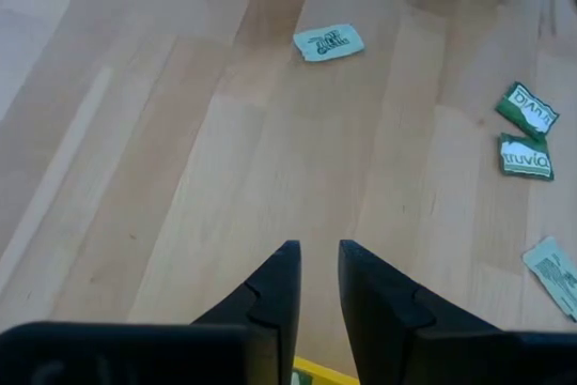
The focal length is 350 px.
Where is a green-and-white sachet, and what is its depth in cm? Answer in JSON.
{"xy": [528, 112], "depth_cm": 31.5}
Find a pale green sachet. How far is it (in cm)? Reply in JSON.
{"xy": [547, 261], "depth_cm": 28.1}
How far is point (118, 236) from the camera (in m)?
0.24
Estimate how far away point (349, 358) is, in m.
0.24
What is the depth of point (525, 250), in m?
0.28
